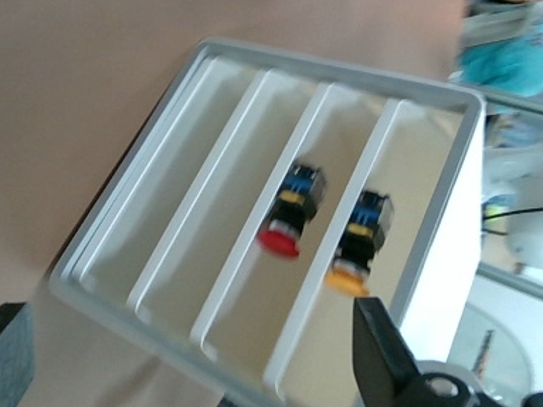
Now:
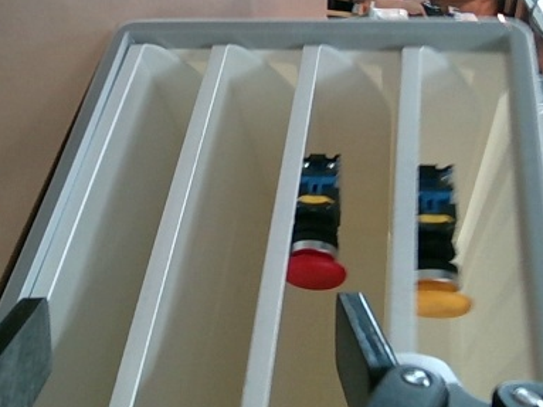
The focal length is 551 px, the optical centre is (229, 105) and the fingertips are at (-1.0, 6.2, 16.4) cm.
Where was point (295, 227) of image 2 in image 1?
[270, 213]
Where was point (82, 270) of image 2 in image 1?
[145, 206]
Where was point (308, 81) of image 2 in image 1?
[312, 112]
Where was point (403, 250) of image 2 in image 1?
[328, 246]
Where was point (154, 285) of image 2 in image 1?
[174, 229]
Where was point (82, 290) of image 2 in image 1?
[144, 219]
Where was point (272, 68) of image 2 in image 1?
[301, 92]
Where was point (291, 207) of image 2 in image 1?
[269, 200]
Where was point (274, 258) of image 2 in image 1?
[247, 231]
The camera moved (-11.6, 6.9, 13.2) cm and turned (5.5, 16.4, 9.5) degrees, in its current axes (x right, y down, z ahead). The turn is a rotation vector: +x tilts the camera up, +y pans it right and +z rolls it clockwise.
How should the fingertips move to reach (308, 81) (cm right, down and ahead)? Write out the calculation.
Same point in image 1: (312, 112)
Lens distortion: small
Corrected for the turn = (312, 112) rotated by (-5.5, -16.4, -9.5) degrees = (158, 164)
Shift in x = 158 - 308 = -150 px
Pixels from centre = 158 - 229 = -71 px
Depth = (focal length × move right - pixels from centre × move ahead) / shift = (551 × (-11.6) - (-71) × 13.2) / (-150) = (-6391.6 - (-937.2)) / (-150) = -5454.4 / (-150) = 36.4 cm
Right of the camera = (x - centre x) × depth / focal length = (308 - 229) × 36.4 / 551 = 5.2 cm
Down from the camera = (y - centre y) × depth / focal length = (81 - 105) × 36.4 / 551 = -1.6 cm
From the fingertips = (right, down, depth) - fingertips = (5.2, -1.6, 36.4) - (-1.0, 6.2, 16.4) = (6.2, -7.8, 20.0) cm
Is that point where the fingertips would close? no
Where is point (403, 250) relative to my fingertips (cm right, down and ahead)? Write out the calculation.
Same point in image 1: (328, 246)
Lens distortion: small
Corrected for the turn = (328, 246) rotated by (-5.5, -16.4, -9.5) degrees = (197, 296)
Shift in x = 197 - 403 = -206 px
Pixels from centre = 197 - 229 = -32 px
Depth = (focal length × move right - pixels from centre × move ahead) / shift = (551 × (-11.6) - (-32) × 13.2) / (-206) = (-6391.6 - (-422.4)) / (-206) = -5969.2 / (-206) = 29.0 cm
Right of the camera = (x - centre x) × depth / focal length = (403 - 229) × 29.0 / 551 = 9.2 cm
Down from the camera = (y - centre y) × depth / focal length = (250 - 105) × 29.0 / 551 = 7.6 cm
From the fingertips = (right, down, depth) - fingertips = (9.2, 7.6, 29.0) - (-1.0, 6.2, 16.4) = (10.2, 1.4, 12.6) cm
Is that point where the fingertips would close? no
